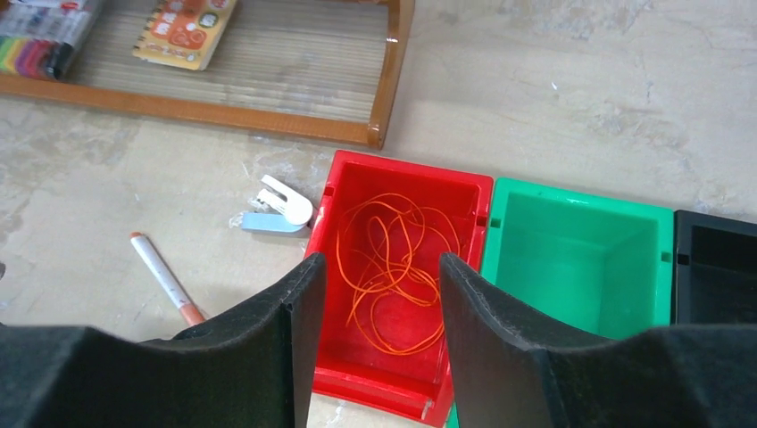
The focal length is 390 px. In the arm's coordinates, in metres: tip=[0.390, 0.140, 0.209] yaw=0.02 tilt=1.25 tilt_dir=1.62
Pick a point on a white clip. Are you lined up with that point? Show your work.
White clip: pixel (293, 205)
Where the gripper would land, going straight down: (407, 314)
Offset right in the image: about -0.096 m
Offset up in the image: about 0.092 m
Image right, in the arm's axes = (cos(yaw), sin(yaw)) = (cos(0.02), sin(0.02)) = (1.000, 0.020)
Image up, in the arm's axes = (-sin(yaw), cos(yaw)) = (-0.020, 1.000)
Move = offset right * image right + offset up * image up = -0.096 * (1.000, 0.020) + 0.092 * (-0.020, 1.000) = (-0.098, 0.090) m
New position = tip + move = (0.390, 0.140) + (-0.098, 0.090) = (0.292, 0.230) m
Distance to move = sqrt((-0.098)^2 + 0.090^2) = 0.133 m
Lined up (within 0.02 m)? 0.133 >= 0.02, so no
